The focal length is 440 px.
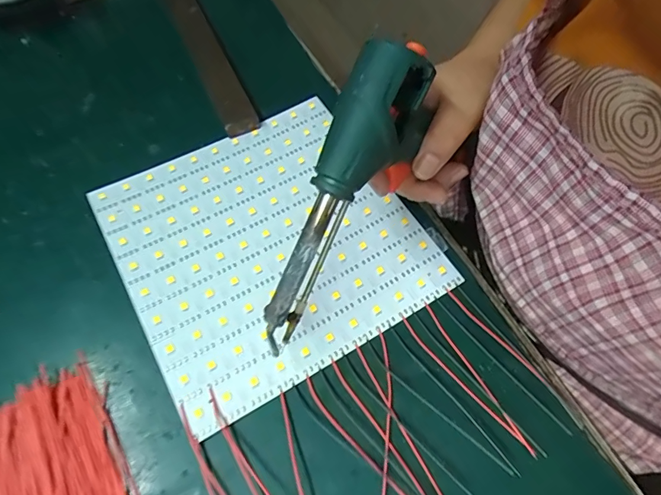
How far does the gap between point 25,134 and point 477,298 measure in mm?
414

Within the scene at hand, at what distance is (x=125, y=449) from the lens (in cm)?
27.0

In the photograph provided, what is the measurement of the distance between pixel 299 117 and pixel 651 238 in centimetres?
28.0

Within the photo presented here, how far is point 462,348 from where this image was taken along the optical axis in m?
0.30

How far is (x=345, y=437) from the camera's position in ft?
0.90

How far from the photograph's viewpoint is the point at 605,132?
222mm

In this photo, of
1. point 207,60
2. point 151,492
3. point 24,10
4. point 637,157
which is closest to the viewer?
point 637,157

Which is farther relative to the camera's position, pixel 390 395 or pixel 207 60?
pixel 207 60

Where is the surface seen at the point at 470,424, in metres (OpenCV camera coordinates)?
(0.088, 0.111, 0.274)

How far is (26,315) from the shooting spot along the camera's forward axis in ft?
1.01

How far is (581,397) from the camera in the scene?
0.35 m

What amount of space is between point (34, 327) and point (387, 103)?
0.911 ft

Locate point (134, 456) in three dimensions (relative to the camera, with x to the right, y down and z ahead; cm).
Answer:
(-12.1, 12.9, 26.8)

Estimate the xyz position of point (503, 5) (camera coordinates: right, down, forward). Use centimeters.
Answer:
(13.2, -18.5, 33.2)

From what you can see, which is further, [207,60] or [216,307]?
[207,60]

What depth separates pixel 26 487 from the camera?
25.2 cm

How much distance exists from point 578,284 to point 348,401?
155mm

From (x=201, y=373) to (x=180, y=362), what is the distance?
0.02 metres

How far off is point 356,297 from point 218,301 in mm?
99

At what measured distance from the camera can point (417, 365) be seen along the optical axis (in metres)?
0.29

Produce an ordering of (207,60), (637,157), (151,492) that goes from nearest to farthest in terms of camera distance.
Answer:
(637,157), (151,492), (207,60)

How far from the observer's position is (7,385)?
282 millimetres

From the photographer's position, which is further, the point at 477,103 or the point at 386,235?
the point at 386,235
